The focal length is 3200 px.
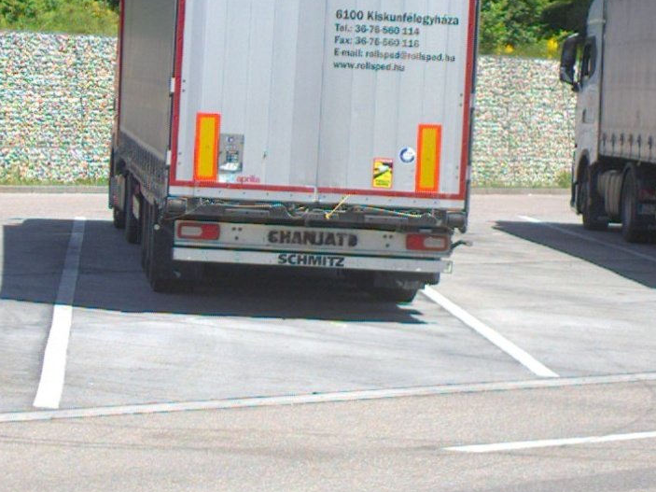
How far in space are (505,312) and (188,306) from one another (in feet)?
9.79

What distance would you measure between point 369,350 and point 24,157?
30.7 metres

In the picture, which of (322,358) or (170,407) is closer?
(170,407)

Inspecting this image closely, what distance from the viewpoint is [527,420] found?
18786mm

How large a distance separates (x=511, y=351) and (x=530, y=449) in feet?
25.7

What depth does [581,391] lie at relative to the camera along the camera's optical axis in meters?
21.5

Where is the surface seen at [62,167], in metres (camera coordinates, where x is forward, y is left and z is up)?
(54.72, 4.55, 1.33)

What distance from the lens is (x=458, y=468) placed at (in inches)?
614

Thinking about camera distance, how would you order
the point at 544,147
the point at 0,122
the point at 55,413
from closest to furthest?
the point at 55,413 < the point at 0,122 < the point at 544,147

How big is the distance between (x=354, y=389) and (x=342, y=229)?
19.9 ft

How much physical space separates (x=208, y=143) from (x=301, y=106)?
85cm

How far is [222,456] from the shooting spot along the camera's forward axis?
1595 cm

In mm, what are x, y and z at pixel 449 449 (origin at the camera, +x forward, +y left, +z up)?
(16706, -627, -1051)

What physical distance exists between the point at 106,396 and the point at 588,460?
4487mm

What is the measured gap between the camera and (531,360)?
78.1ft

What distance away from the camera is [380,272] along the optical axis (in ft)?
97.7

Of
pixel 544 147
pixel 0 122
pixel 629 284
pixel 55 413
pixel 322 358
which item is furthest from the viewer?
pixel 544 147

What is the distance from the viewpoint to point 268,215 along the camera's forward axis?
26795mm

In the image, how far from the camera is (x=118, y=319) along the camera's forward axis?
25.6 metres

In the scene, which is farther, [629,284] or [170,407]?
[629,284]

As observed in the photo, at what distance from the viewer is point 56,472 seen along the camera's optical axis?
15129mm

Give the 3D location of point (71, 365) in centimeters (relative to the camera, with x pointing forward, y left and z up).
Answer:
(2175, 175, -81)
